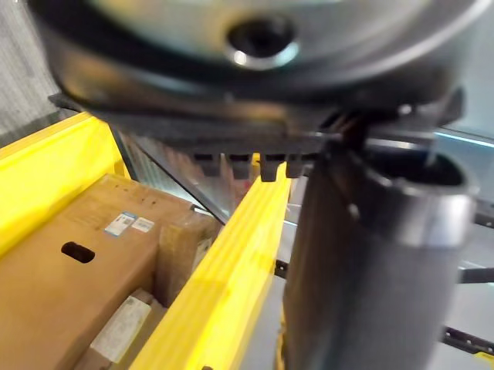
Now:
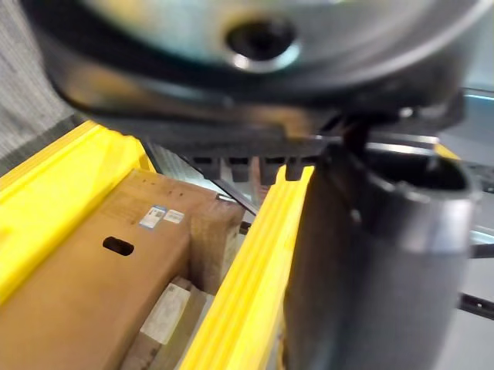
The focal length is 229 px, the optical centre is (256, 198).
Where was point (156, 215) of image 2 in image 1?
[124, 222]
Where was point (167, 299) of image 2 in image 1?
[124, 313]
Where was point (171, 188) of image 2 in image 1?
[144, 196]
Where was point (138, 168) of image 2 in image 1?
[112, 173]
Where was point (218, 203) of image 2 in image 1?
[192, 214]
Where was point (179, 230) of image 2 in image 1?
[147, 239]
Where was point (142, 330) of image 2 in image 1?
[92, 345]
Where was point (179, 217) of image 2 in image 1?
[148, 226]
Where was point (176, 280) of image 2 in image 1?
[137, 293]
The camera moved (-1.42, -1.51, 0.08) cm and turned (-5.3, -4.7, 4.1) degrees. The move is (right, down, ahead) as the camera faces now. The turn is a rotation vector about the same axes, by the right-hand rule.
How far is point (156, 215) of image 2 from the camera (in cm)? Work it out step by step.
Same point in image 1: (124, 222)
Lens distortion: small
Without the rotation = (124, 222) rotated by (5.3, 4.7, -4.1) degrees = (150, 208)
Shift in y = 208 − 215 = -7 px, too small to triangulate
Estimated depth ≈ 55.1 cm
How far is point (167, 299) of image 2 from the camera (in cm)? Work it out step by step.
Same point in image 1: (124, 313)
Lens distortion: small
Without the rotation = (124, 313) rotated by (5.3, 4.7, -4.1) degrees = (160, 291)
Shift in y = 291 − 299 = -8 px, too small to triangulate
Estimated depth ≈ 44.4 cm
